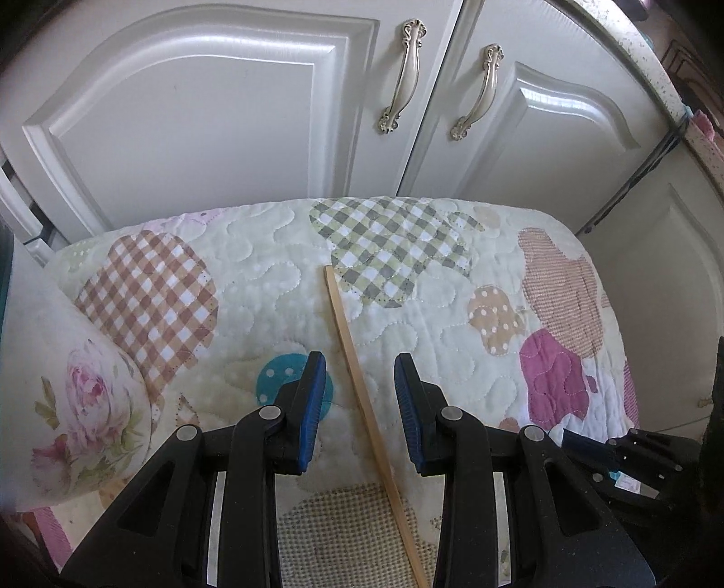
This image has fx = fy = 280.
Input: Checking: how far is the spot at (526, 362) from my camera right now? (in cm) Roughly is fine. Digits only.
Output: 17
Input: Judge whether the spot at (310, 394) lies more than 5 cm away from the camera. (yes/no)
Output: Yes
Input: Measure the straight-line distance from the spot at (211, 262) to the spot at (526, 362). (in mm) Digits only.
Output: 222
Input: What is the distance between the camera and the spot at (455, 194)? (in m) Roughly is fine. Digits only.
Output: 0.31
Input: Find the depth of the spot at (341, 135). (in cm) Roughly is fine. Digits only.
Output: 22
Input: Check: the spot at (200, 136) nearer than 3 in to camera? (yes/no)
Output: No
